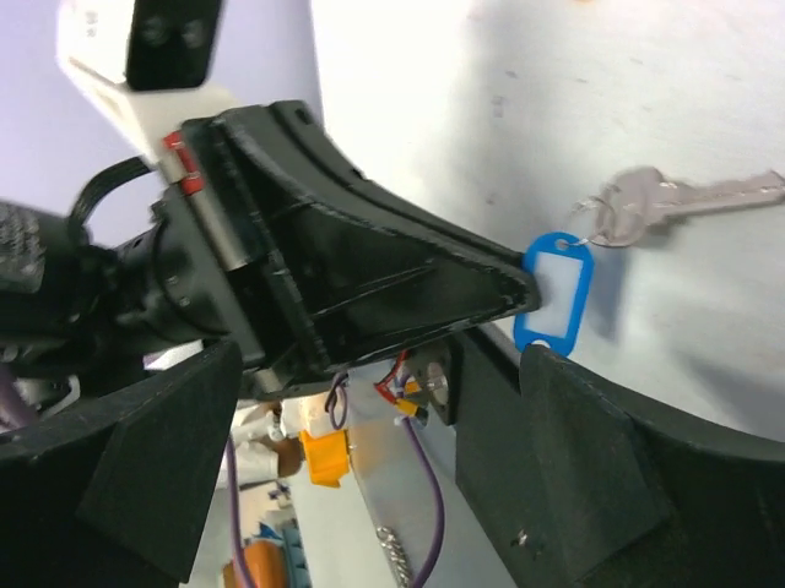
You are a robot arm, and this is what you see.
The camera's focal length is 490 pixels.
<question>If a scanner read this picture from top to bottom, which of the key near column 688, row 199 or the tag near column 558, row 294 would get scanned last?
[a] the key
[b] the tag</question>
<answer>[b]</answer>
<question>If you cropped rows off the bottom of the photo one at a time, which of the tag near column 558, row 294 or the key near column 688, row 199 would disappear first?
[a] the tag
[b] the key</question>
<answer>[a]</answer>
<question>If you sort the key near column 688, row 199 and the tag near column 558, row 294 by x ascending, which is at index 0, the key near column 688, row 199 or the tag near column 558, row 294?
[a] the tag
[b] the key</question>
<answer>[a]</answer>
